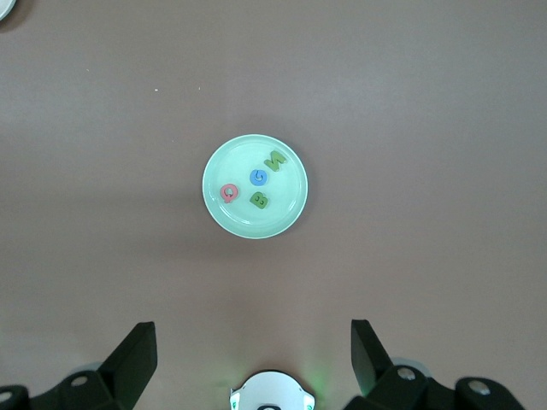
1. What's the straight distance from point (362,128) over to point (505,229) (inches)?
13.6
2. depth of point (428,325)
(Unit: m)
0.692
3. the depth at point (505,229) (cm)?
64.1
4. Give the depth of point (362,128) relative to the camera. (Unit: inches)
24.2
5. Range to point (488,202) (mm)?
632
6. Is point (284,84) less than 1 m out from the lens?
Yep.
